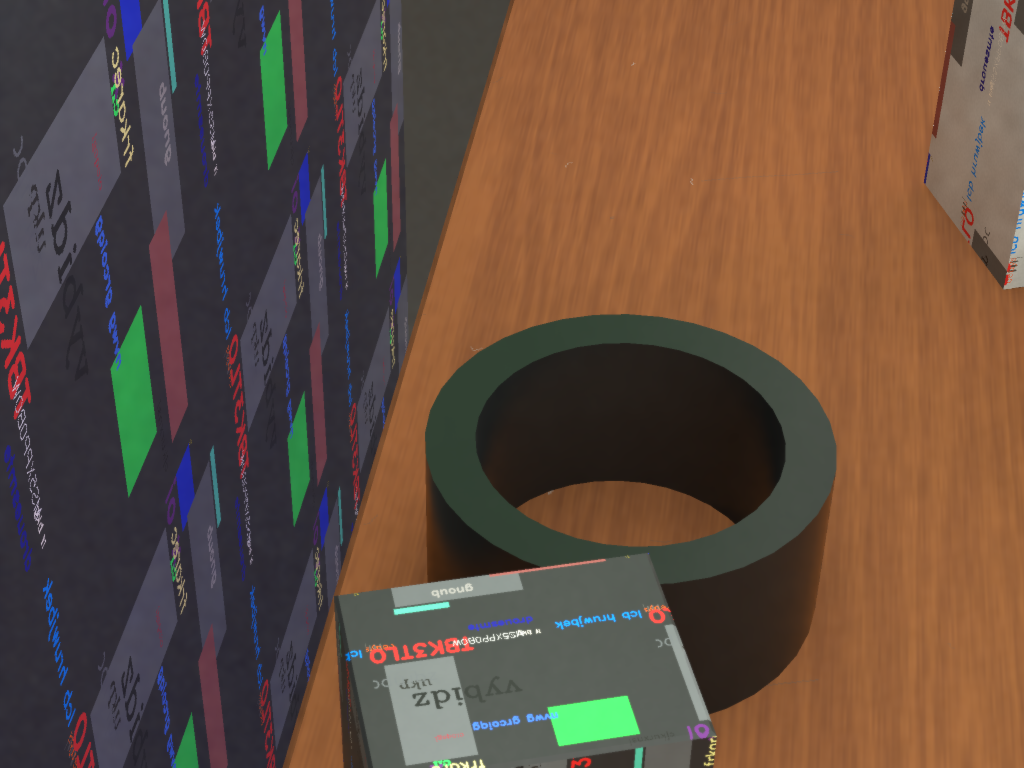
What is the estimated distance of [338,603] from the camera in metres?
0.419

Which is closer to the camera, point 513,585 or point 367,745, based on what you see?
point 367,745

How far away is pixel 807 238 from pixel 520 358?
161mm

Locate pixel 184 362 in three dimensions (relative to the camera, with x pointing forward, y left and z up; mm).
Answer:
(1174, 186, 12)

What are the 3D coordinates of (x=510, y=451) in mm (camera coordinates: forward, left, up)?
(540, 0, -18)

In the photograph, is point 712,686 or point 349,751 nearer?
point 349,751

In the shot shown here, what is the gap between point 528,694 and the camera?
1.312 ft

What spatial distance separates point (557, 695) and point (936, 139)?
0.325 meters

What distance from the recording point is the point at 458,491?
0.490 meters

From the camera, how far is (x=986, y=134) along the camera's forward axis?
0.629m

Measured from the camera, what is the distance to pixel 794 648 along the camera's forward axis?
51.2 centimetres

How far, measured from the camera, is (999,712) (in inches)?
19.76

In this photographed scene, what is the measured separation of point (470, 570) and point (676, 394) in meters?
0.086

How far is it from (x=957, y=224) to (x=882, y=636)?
18.6 centimetres

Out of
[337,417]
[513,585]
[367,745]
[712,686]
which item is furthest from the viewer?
[337,417]

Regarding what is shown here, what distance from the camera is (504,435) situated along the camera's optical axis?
1.751 ft

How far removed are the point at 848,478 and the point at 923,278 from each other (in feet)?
0.327

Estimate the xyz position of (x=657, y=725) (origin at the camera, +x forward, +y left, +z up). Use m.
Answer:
(0.394, -0.028, -0.065)

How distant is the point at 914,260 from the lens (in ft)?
2.122

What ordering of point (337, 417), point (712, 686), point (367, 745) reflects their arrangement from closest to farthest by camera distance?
point (367, 745) < point (712, 686) < point (337, 417)

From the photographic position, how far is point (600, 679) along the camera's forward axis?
0.403 m

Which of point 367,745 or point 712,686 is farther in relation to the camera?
point 712,686

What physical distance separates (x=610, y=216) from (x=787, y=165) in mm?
68
